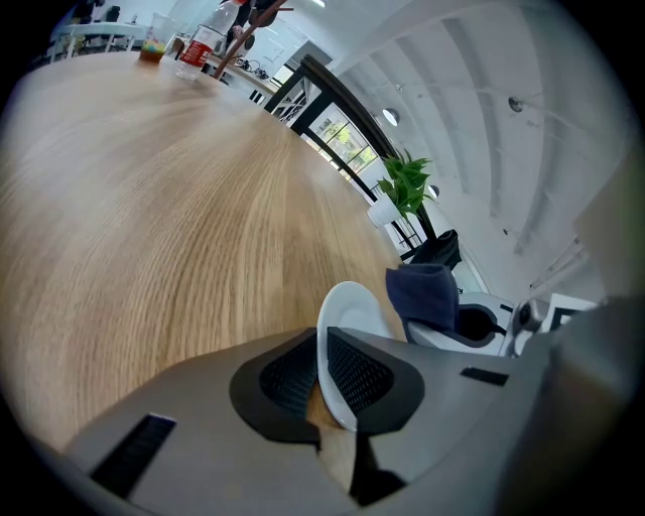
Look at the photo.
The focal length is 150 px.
Q: How much depth separates the spot at pixel <314, 310> from the spot at pixel <275, 153>? I need it in cm.
A: ~10.5 cm
Q: Do you think the spot at pixel <331, 135> or the spot at pixel <318, 314> is closer to the camera?
A: the spot at pixel <318, 314>
Q: Kindly provide the distance between the spot at pixel <291, 259> and the spot at pixel <318, 314>. I need it in cm.
A: ~5.5 cm
Q: What depth would a depth sensor at the camera report for the spot at pixel <242, 176>? I need it in cm.
A: ~14.2 cm
